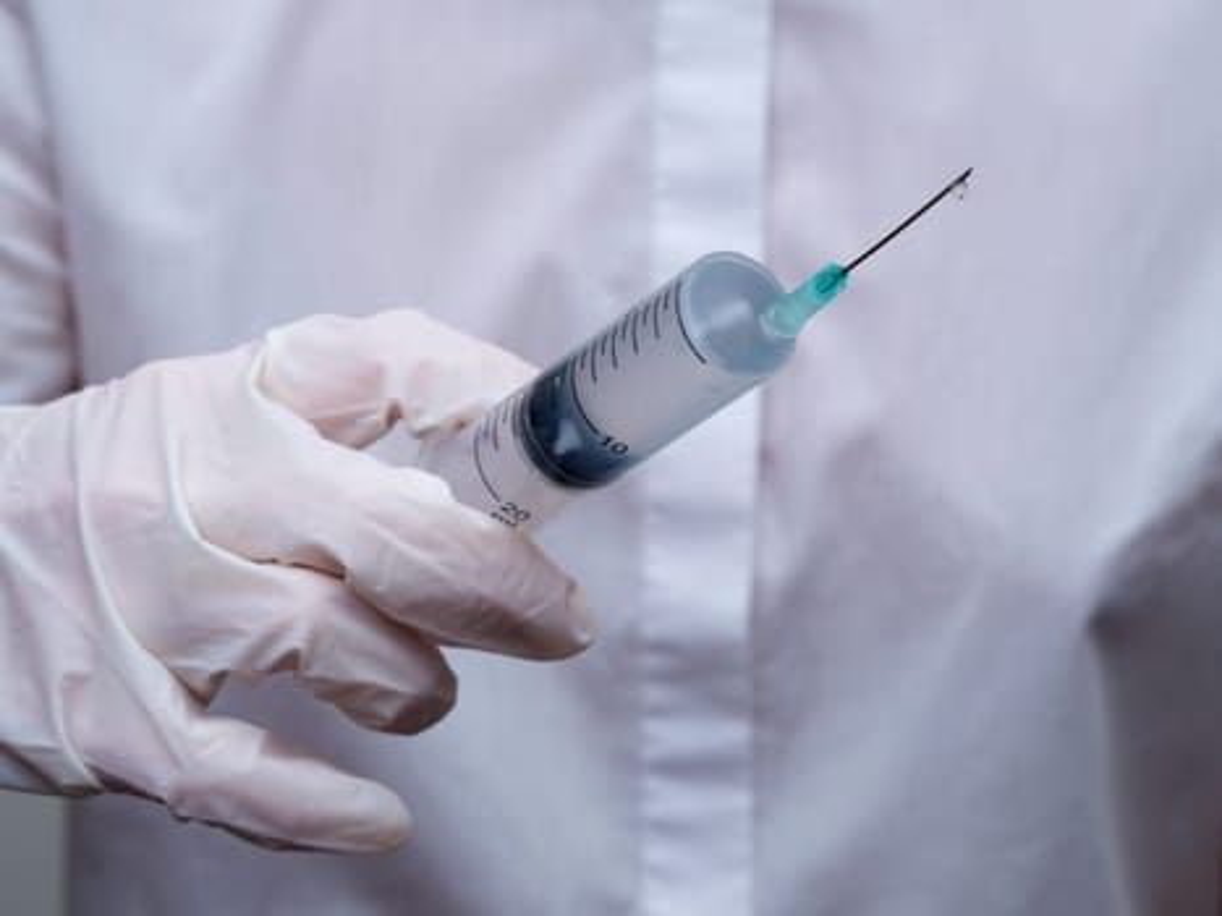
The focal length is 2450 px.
- Before I do anything, I need to know how wide the syringe at (637,383) is.
(A) 78 mm
(B) 49 mm
(C) 20 mm
(D) 31 mm
- (C) 20 mm
